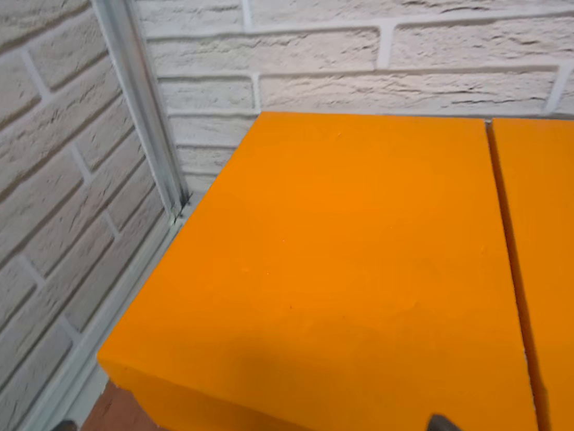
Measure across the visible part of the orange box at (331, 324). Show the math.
Actual size ~ 26.9 cm
Endpoints: (101, 364), (514, 293)
Size in the image = sqrt((514 - 101)**2 + (364 - 293)**2) = 419 px
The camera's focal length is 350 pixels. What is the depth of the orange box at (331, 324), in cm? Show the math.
Distance = focal length * actual size / size in the image = 350 * 26.9 / 419 = 22.5 cm
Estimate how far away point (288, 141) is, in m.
0.389
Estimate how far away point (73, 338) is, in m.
0.410
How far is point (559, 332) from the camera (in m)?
0.194
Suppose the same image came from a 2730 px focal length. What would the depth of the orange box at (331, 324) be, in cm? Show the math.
Distance = focal length * actual size / size in the image = 2730 * 26.9 / 419 = 175.3 cm
